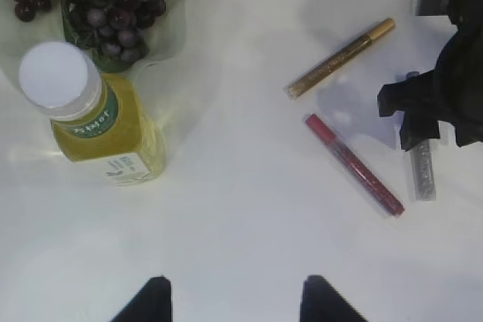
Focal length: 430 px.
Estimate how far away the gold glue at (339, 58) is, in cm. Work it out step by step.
True size ≈ 13.2 cm
Edge pixels: (288, 94), (394, 20)
Size in pixels = √((394 - 288)² + (94 - 20)²) = 129 px
Distance = focal length × true size / size in pixels = 430 × 13.2 / 129 = 44.0 cm
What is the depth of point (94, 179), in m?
0.434
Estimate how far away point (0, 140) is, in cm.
43.8
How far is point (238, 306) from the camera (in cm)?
41.9
